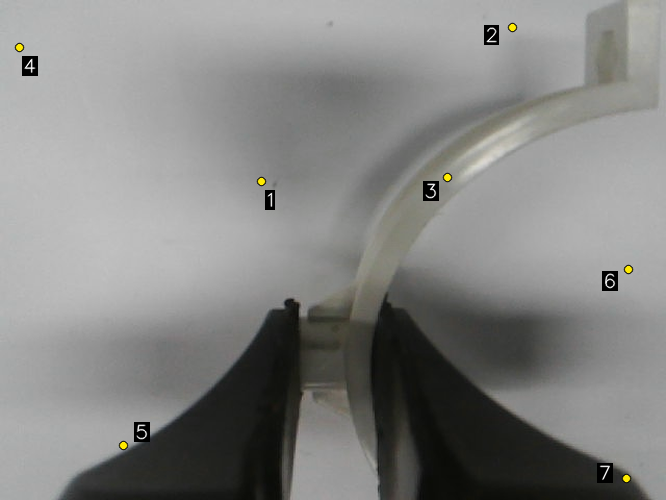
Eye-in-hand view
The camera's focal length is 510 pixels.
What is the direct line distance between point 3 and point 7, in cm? 6.9 cm.
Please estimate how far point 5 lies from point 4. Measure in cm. 11.5 cm.
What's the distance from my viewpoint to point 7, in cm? 6.1 cm.
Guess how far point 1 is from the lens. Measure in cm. 14.7 cm.
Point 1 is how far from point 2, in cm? 8.6 cm.
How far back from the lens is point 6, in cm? 16.6 cm.
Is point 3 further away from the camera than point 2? Nope.
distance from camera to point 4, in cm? 13.4 cm.
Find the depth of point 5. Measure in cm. 15.2 cm.
